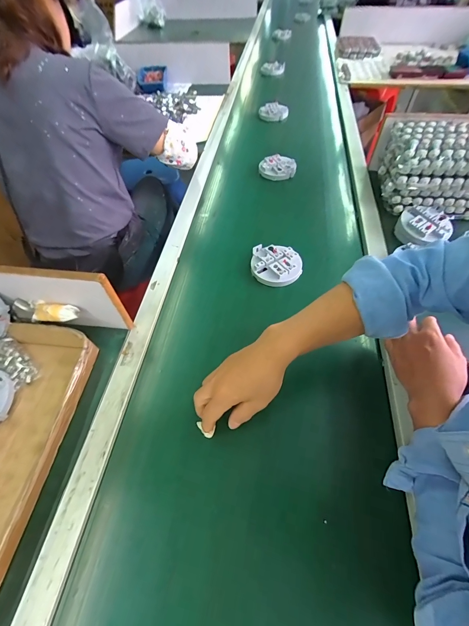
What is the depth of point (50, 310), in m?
0.469
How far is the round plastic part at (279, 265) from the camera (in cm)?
59.9
